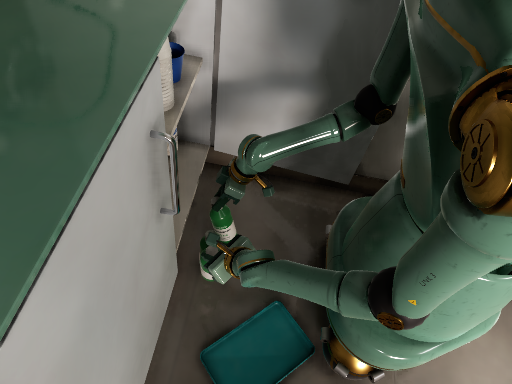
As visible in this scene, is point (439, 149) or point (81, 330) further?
point (439, 149)

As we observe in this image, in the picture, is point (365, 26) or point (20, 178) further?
point (365, 26)

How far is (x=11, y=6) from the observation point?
512mm

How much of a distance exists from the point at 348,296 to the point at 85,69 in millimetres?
493

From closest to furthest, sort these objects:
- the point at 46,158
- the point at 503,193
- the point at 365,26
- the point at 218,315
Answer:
1. the point at 503,193
2. the point at 46,158
3. the point at 365,26
4. the point at 218,315

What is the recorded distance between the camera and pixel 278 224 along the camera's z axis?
4.306 ft

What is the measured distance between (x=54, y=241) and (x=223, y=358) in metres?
0.82

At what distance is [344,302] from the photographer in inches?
23.92

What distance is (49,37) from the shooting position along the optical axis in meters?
0.48

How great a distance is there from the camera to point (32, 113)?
400 millimetres

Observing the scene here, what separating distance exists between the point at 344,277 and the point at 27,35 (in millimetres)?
572

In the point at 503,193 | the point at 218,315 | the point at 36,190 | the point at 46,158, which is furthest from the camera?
the point at 218,315

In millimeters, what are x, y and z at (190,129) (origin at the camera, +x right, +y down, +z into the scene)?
(-225, -215, 1299)

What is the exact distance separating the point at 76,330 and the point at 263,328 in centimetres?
74.4

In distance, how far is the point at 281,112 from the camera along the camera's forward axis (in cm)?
115.9

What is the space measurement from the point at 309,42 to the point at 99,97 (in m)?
0.68

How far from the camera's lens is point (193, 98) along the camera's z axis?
1.19m

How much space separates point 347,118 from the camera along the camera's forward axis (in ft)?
2.75

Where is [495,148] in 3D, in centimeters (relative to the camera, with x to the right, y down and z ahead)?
(19.1, -3.5, 30.2)

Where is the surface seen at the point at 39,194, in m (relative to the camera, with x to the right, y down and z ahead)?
(-0.195, 0.002, 0.342)

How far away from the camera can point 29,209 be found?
1.087 feet

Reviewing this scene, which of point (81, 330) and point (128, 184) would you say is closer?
point (81, 330)

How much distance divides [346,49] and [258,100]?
0.30 metres
